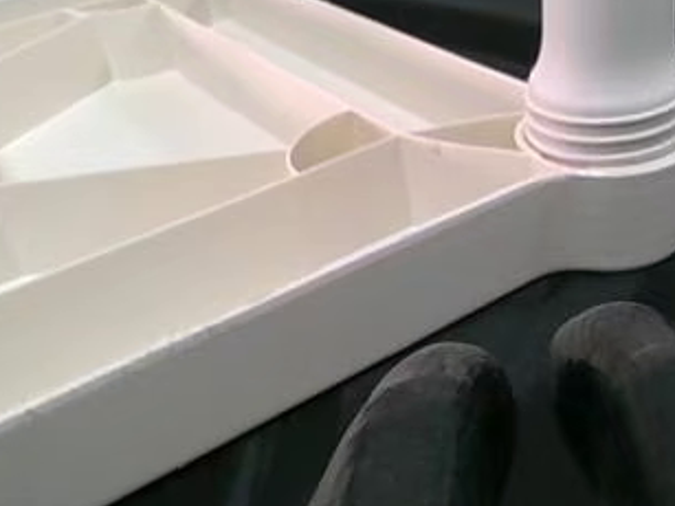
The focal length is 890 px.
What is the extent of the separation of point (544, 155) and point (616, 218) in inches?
0.95

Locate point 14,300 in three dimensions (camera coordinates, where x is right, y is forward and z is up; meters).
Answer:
(-0.065, 0.193, -0.010)

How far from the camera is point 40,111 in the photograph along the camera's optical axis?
36.1 centimetres

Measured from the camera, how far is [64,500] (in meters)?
0.17

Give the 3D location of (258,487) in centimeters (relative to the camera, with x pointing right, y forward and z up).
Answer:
(-1.5, 18.2, -4.7)

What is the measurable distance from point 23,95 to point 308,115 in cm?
12.9

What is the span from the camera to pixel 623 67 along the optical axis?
200mm

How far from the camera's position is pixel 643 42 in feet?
0.65

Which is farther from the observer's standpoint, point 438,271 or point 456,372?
point 438,271

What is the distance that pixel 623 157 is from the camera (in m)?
0.20

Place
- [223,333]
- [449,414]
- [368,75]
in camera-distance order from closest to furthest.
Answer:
[449,414] → [223,333] → [368,75]

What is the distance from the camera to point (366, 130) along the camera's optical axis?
0.25 meters

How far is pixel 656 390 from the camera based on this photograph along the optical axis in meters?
0.07

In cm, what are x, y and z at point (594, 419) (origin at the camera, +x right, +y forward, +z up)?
(2.3, 7.8, -1.5)

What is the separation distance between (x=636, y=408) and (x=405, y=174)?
0.16m

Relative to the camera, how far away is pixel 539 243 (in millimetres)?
213

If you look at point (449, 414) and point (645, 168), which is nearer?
point (449, 414)

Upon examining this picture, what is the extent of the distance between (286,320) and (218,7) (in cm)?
27.4

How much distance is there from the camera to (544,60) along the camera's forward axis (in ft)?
0.69

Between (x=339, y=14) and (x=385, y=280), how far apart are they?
0.16 metres

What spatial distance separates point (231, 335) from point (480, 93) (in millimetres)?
115

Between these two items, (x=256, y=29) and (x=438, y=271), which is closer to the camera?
(x=438, y=271)

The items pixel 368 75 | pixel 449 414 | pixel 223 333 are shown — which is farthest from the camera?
pixel 368 75
